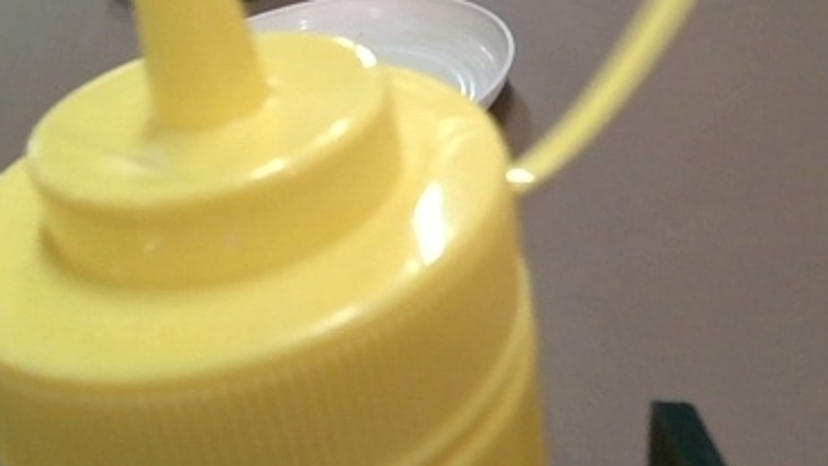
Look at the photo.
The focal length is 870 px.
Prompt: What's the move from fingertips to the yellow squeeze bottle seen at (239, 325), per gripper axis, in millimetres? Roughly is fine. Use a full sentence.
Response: Your fingertips get to the yellow squeeze bottle seen at (239, 325) if you move the hand 11 millimeters to the left, 49 millimeters up and 78 millimeters back.

